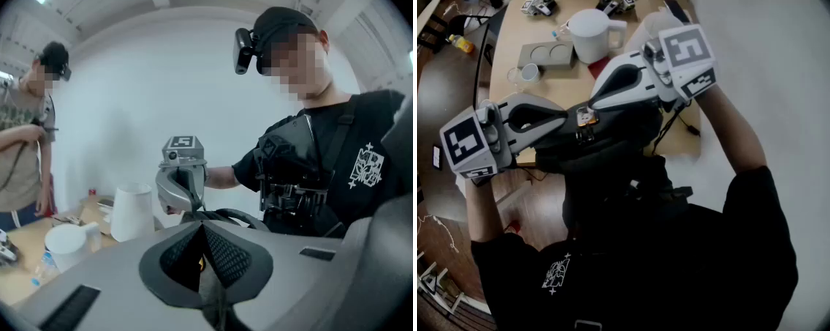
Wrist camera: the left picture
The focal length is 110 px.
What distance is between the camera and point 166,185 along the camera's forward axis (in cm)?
16.2

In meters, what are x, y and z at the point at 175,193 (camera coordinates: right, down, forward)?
(-0.043, 0.039, 0.148)

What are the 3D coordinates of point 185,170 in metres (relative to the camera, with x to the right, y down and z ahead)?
(-0.040, 0.009, 0.206)

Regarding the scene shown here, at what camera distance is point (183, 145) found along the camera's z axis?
228 millimetres

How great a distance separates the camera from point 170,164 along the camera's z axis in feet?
0.69

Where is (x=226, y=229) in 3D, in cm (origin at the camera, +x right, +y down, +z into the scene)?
(1.6, 5.3, 8.3)

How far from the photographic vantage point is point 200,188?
0.16 meters

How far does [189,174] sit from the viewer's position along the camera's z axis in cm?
19.5

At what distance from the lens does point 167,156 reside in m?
0.21

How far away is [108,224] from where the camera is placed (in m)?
0.41

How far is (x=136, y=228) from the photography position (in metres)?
0.29

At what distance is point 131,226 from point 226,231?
1.175 feet

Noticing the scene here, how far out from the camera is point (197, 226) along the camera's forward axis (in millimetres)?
95
